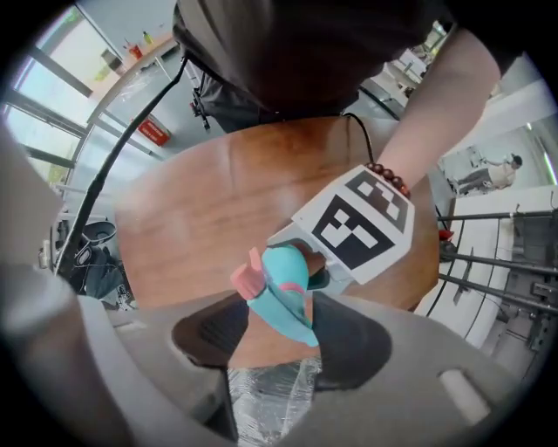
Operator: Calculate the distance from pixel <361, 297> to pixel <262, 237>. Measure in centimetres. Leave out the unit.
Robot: 27.2
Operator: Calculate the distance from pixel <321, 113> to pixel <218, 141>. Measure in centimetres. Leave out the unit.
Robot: 25.8
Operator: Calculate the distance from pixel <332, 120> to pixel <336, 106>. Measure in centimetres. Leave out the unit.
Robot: 3.6
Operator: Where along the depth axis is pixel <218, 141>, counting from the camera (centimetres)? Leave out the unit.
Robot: 25.8
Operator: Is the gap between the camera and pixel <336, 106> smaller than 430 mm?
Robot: Yes.
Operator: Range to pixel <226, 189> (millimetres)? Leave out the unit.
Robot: 256
